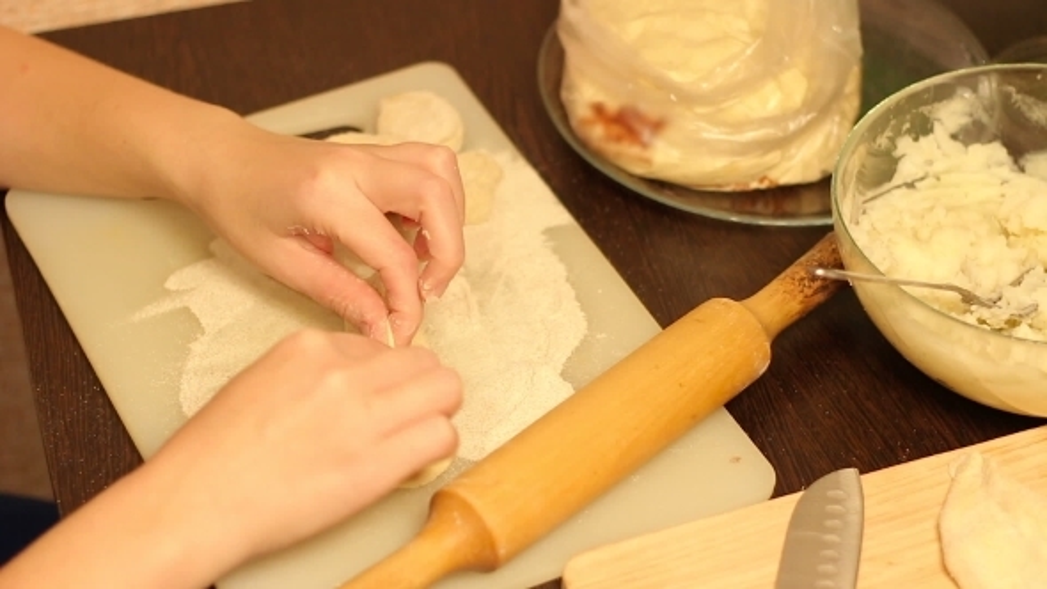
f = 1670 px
Q1. Give me the depth of the dough ball seen at column 421, row 119.
A1. 91.4 centimetres

Q2. The dough ball seen at column 421, row 119 — how long is it?
A2. 4.8 centimetres

